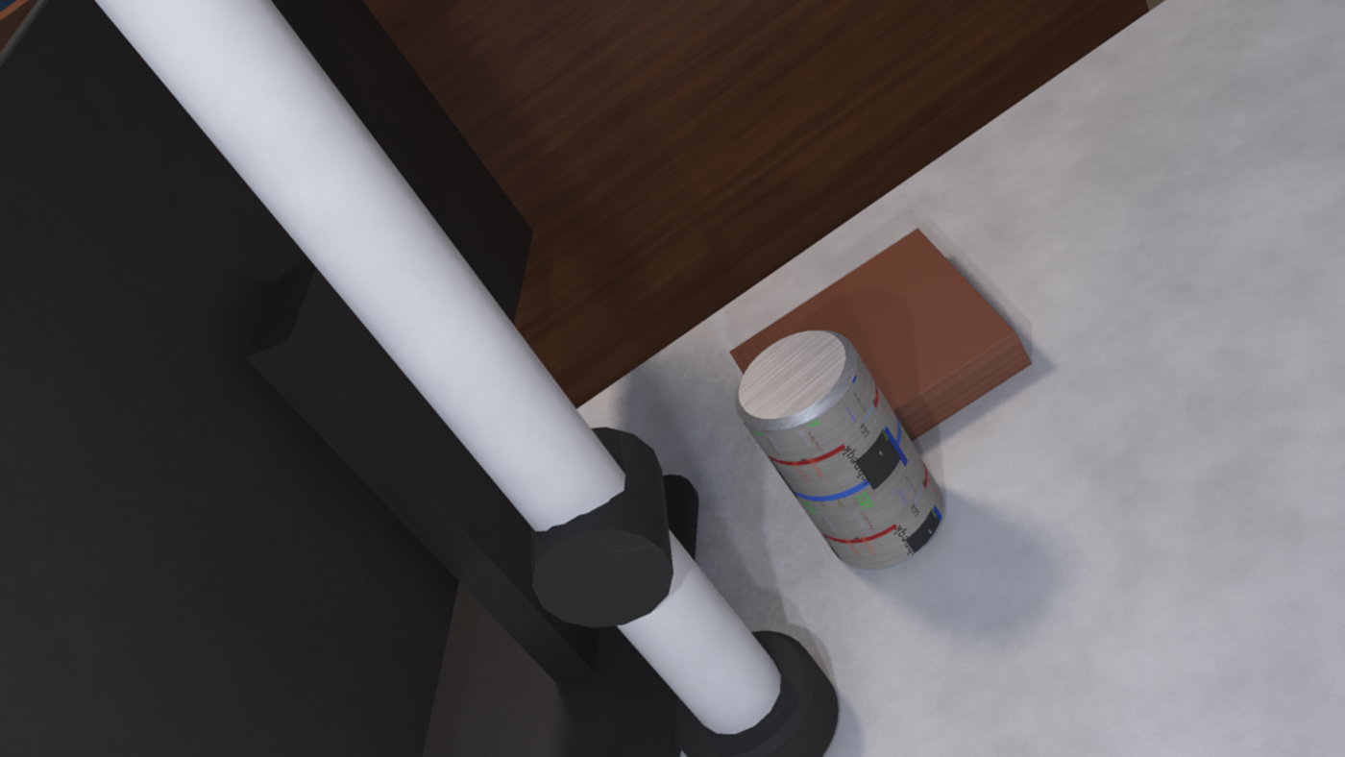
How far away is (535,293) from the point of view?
1213 millimetres

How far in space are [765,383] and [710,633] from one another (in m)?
0.133

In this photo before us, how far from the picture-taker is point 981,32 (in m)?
1.224

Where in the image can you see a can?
(841,449)

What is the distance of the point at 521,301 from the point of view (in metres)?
1.212

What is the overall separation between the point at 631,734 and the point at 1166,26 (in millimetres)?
580

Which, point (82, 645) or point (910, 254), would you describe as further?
point (910, 254)

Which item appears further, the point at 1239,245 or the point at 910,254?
the point at 910,254

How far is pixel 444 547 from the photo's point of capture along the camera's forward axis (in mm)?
775

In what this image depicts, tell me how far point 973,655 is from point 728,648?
0.407 ft

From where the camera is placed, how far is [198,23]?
0.484 m

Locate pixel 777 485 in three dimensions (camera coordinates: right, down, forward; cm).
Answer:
(6.1, 6.2, 88.5)

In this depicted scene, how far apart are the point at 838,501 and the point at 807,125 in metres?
0.525

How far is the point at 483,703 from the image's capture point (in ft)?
2.842

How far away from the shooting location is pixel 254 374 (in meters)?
0.697

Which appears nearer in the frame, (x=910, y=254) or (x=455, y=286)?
(x=455, y=286)

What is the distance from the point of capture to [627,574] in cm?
64.1

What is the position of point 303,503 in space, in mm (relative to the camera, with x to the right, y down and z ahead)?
(-169, 57, 699)
